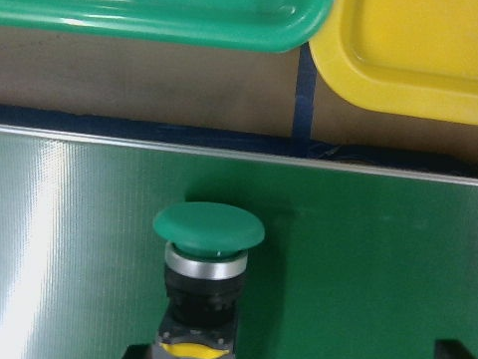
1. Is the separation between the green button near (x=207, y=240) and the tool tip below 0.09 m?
Yes.
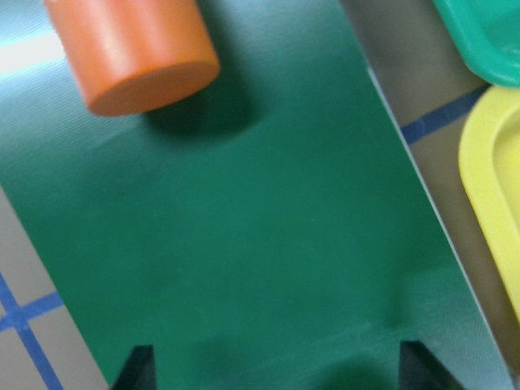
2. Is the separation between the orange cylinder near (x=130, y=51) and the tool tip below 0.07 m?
No.
